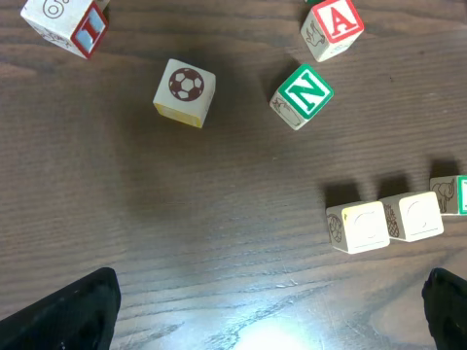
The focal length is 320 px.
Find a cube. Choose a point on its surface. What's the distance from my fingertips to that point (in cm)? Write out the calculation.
Where the fingertips would meet: pixel (265, 287), depth ≈ 9.5 cm
Cube: pixel (304, 92), depth ≈ 20.7 cm
Forward = object depth − fingertip depth = 20.7 − 9.5 = 11.2 cm
Right of the fingertips ≈ 2.4 cm
Down from the fingertips ≈ -8.8 cm
Straight-line distance = √(forward² + right² + down²) = √(11.2² + 2.4² + (-8.8)²) = 14.4 cm
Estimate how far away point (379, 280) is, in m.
0.236
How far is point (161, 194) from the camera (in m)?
0.215
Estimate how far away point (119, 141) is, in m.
0.213
